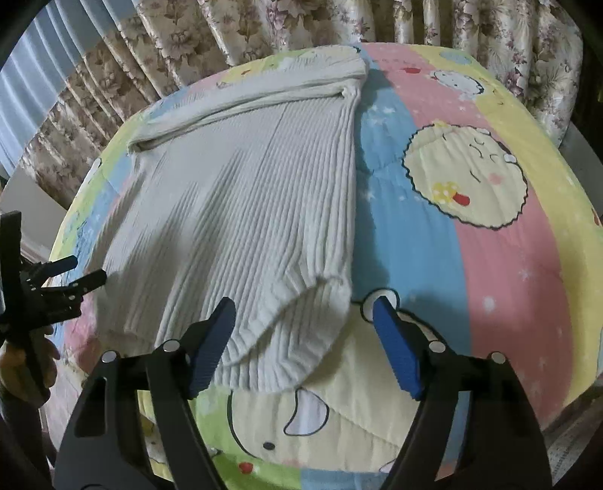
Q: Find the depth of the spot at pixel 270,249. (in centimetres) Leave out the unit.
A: 16.6
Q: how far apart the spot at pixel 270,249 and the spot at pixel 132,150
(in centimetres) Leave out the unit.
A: 35.9
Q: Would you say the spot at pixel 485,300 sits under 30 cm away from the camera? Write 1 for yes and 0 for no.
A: 1
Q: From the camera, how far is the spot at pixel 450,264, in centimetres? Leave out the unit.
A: 13.6
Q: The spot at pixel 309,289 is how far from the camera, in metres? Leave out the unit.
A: 0.147
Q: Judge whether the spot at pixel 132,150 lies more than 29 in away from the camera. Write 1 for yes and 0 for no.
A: 0
